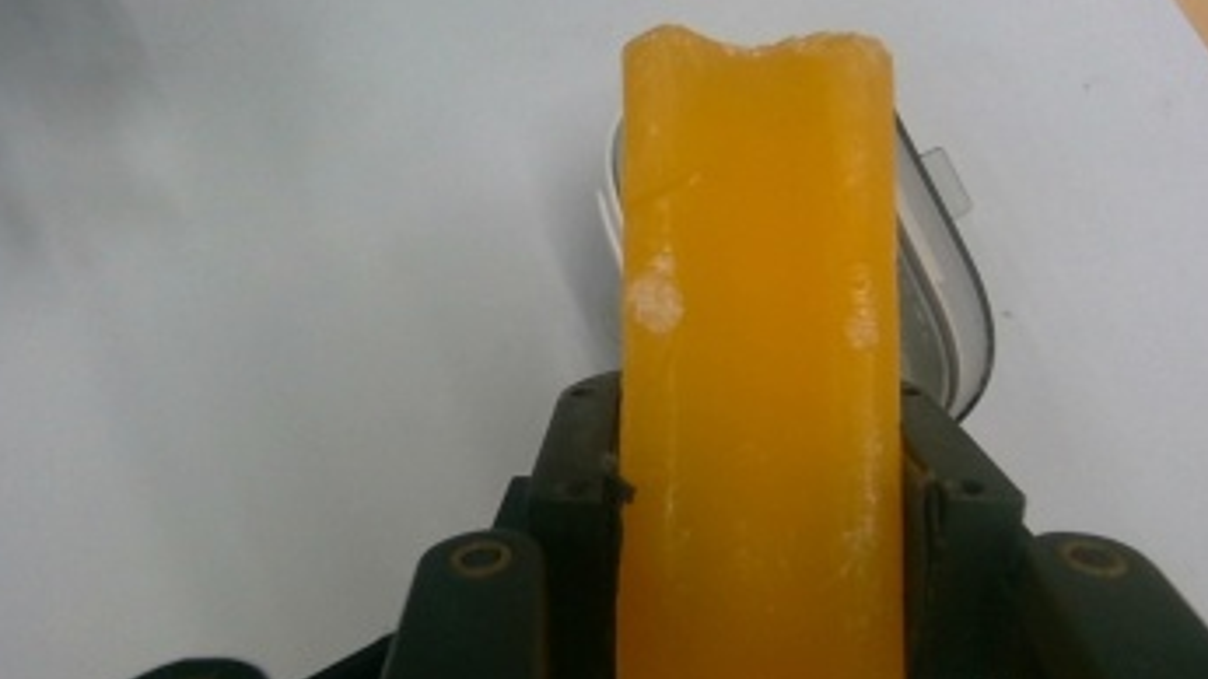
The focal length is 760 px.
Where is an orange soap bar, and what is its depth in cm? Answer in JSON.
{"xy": [761, 467], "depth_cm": 8.2}
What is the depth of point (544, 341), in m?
0.250
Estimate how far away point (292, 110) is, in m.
0.264
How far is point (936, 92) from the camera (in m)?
0.280
